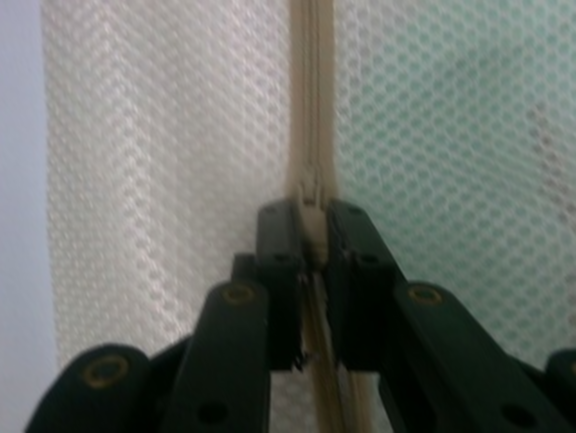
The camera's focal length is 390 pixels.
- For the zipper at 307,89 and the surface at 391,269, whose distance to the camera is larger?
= zipper at 307,89
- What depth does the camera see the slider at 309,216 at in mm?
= 98
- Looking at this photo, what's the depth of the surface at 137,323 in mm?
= 115
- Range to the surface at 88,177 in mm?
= 118
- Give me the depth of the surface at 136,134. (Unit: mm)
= 118
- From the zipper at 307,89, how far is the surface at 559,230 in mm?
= 85
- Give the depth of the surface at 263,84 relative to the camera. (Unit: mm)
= 112
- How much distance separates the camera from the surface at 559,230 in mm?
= 117
